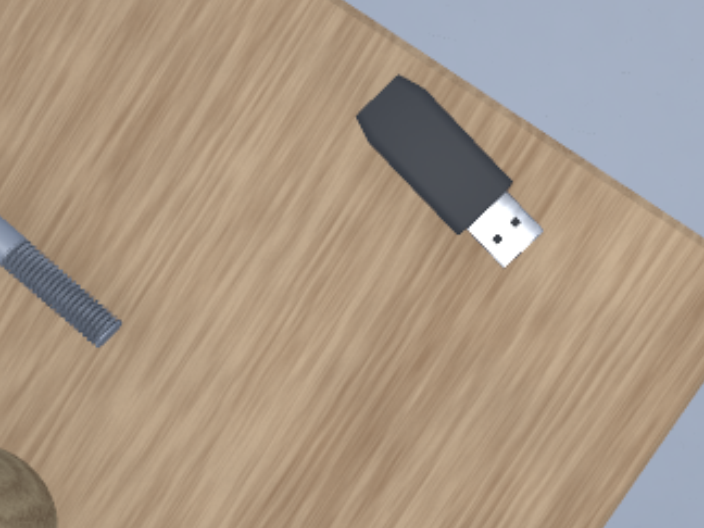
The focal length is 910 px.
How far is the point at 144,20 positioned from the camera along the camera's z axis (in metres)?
0.204

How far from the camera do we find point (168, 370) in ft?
0.699

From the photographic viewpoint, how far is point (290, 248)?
206mm

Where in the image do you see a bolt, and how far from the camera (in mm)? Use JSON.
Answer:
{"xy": [5, 244], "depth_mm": 204}

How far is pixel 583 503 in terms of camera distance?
0.205 metres

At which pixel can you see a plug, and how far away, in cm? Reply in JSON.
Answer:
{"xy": [446, 168], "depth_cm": 19.1}

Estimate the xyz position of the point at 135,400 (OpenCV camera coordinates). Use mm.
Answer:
(-48, 31, 215)

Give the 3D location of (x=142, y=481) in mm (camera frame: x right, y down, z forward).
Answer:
(-47, 50, 217)

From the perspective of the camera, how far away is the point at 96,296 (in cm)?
21.3

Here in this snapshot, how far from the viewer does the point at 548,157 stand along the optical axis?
196 millimetres

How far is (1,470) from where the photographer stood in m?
0.212

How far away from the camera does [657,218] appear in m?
0.195
